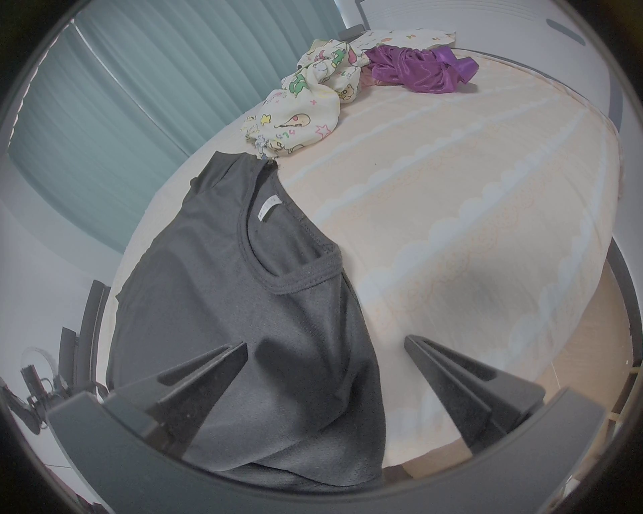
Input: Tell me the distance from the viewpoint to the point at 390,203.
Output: 12 cm
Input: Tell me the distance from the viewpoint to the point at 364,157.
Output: 16 cm
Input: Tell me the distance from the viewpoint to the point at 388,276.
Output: 10 cm
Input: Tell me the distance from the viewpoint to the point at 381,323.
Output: 9 cm
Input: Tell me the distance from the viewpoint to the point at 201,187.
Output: 29 cm
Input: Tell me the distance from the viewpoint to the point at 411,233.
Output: 11 cm
